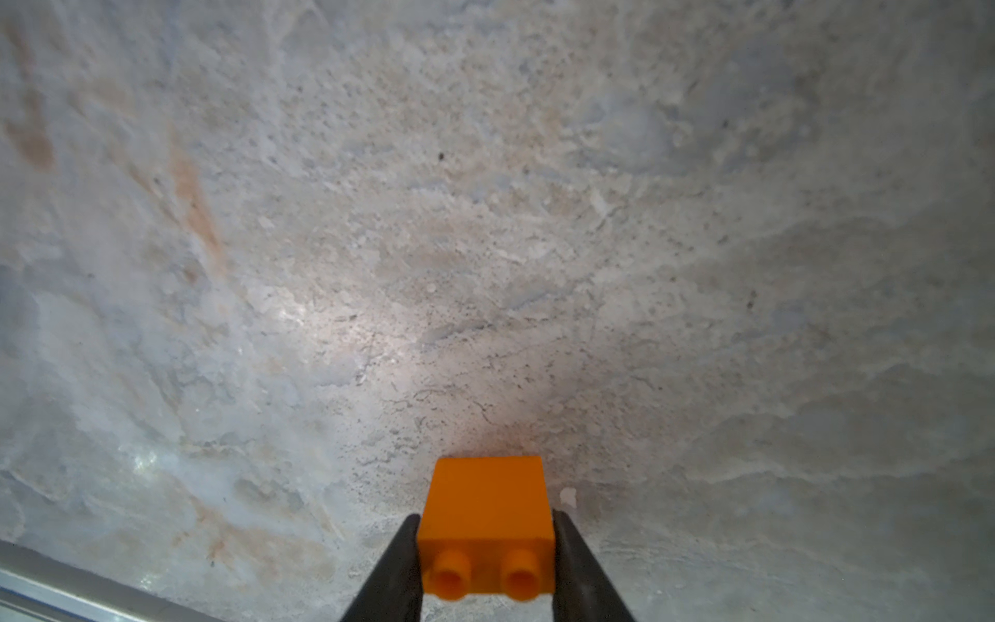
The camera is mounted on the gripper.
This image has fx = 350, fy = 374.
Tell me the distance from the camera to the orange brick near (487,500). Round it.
It's 4 inches away.
